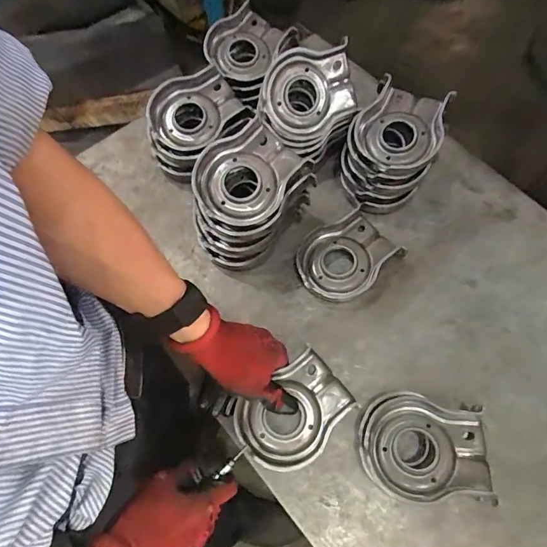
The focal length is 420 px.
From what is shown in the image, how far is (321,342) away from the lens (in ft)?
1.645

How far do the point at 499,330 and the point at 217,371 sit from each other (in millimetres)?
349

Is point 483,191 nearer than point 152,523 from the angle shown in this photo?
No

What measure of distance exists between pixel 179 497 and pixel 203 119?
46.3 cm

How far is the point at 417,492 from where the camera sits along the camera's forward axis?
39.4 cm

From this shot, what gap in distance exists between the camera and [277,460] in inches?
16.88

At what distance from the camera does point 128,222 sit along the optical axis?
31.9 cm

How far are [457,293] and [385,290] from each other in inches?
3.60

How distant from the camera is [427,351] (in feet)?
1.620

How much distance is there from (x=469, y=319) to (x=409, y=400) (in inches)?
5.53

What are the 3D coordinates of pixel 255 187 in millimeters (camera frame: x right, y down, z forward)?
(-21, -101, 501)

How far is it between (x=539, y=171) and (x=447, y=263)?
46.18 inches

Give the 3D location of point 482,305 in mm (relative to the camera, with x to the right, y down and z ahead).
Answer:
(262, 41, 511)

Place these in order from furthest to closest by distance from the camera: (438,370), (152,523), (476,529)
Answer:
(438,370), (476,529), (152,523)

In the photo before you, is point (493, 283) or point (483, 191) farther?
point (483, 191)

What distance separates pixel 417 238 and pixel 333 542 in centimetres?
37.7

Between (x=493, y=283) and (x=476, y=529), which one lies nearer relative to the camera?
(x=476, y=529)

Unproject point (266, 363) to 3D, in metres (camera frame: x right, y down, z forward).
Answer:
(-0.007, 0.090, 0.408)

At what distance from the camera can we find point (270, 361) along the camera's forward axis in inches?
16.27

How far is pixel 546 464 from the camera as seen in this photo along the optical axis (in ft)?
1.425

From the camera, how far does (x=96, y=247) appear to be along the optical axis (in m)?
0.301

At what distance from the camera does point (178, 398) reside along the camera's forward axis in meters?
0.881

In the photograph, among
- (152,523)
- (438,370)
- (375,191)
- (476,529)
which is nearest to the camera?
(152,523)
